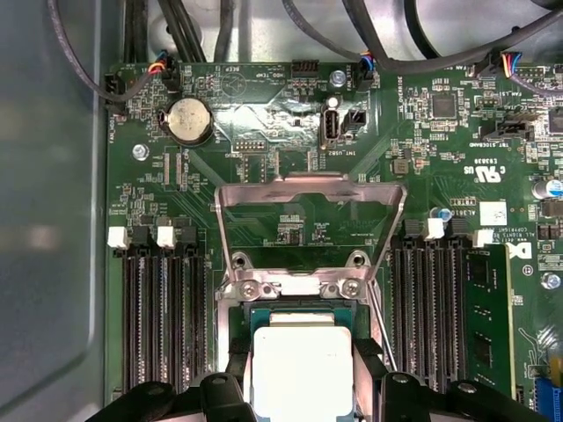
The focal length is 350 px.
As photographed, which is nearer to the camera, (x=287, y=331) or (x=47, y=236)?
(x=47, y=236)

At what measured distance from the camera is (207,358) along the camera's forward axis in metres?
0.159

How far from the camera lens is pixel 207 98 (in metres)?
0.167

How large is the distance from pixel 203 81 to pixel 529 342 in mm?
200

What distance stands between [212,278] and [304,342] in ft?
0.167

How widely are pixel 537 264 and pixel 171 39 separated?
0.216 m

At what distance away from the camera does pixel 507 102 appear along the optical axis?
17.0cm

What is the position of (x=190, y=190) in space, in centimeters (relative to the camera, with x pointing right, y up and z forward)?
(-4.3, 1.2, 16.4)

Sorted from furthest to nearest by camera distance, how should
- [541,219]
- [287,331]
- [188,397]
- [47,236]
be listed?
[541,219] → [287,331] → [47,236] → [188,397]

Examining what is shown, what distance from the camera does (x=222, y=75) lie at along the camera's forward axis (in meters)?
0.167

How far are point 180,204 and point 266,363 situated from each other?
0.081m

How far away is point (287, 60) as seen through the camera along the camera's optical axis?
18.3 cm

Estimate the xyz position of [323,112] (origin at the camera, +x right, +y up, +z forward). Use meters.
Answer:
(0.019, 0.048, 0.161)

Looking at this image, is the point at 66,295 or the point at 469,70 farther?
the point at 469,70

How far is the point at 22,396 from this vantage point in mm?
111

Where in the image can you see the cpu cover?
(308, 186)

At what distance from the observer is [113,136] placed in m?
0.165

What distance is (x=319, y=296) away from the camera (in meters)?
0.160
